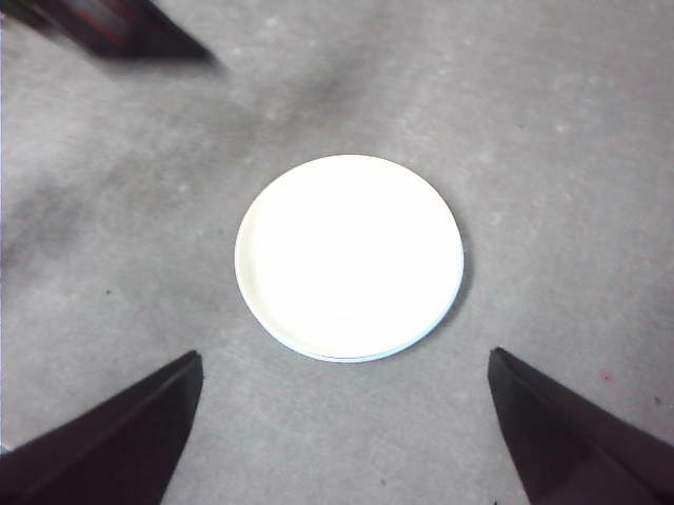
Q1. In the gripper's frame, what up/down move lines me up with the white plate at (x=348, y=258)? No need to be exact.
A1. 4 in down

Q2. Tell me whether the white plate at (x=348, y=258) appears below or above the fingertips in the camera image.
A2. above

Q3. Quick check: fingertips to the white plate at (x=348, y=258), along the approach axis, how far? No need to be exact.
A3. ~12 in

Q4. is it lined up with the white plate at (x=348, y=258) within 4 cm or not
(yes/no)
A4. no

